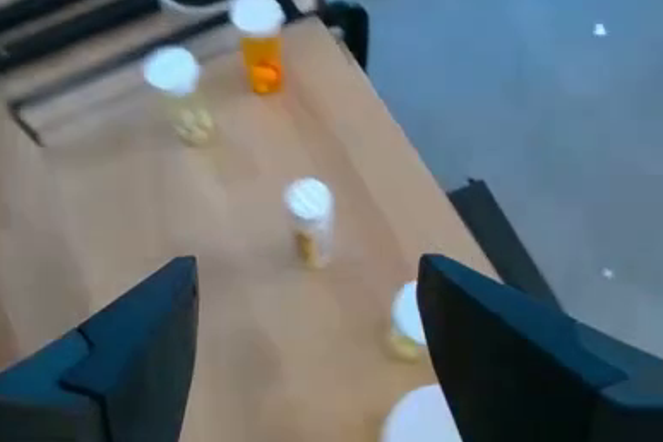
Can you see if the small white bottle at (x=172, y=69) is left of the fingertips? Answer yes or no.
yes
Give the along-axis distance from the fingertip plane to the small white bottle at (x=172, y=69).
about 19.1 cm
